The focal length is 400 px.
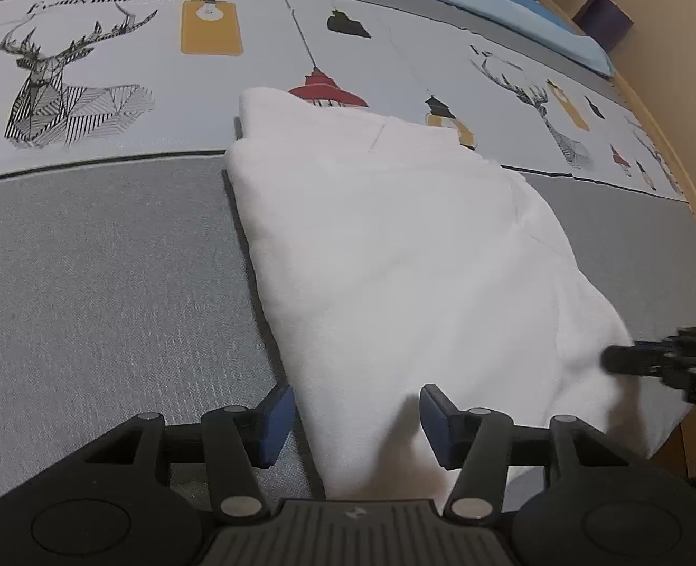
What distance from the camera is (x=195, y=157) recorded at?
24.3cm

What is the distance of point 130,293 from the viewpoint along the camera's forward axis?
19.1cm

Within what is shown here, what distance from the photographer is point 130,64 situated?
0.845 ft

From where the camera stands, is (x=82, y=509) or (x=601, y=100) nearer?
(x=82, y=509)

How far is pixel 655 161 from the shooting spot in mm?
758

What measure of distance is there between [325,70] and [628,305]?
1.394 feet

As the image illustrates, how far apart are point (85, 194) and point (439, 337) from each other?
0.735ft

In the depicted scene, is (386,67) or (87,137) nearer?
(87,137)

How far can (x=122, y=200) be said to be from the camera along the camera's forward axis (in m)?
0.210

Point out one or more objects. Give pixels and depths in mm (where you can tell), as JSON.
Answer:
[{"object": "folded white garment", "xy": [400, 260]}, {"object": "bed", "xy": [78, 288], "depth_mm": 180}]

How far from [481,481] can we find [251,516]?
0.044 meters

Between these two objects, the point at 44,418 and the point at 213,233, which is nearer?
the point at 44,418

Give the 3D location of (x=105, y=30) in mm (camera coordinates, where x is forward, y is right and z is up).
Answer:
(263, -231, 241)

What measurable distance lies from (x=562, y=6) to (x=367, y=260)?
67.64 inches

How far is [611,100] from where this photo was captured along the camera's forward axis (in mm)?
804

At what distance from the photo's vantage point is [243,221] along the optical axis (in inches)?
8.39

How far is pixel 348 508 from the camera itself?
0.060 m

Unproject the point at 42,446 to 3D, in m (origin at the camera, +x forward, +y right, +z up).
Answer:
(0.139, -0.153, -0.079)
